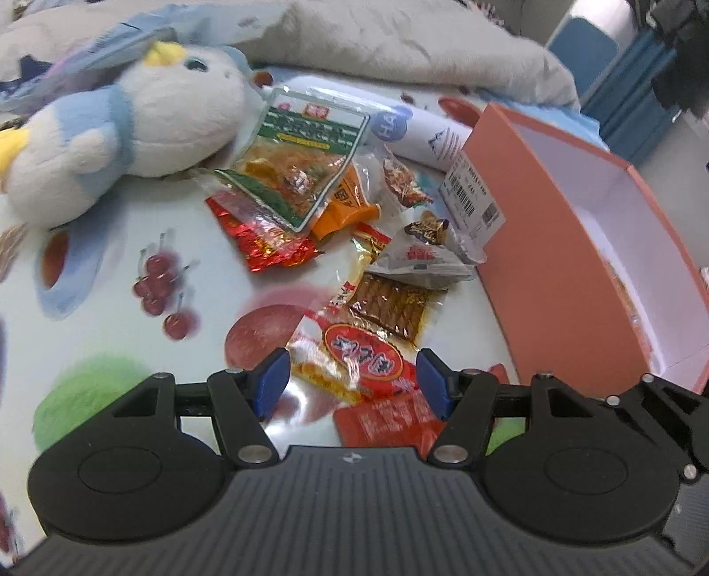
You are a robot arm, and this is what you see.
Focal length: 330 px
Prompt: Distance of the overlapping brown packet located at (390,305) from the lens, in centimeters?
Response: Around 24.7 centimeters

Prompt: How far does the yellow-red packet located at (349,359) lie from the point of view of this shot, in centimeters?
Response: Around 21.6 centimeters

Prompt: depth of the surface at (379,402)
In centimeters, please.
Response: Around 20.1 centimeters

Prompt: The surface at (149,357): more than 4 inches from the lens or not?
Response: Yes

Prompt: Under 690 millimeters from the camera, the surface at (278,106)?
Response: Yes

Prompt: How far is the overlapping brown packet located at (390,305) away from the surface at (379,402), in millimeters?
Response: Around 75 millimeters

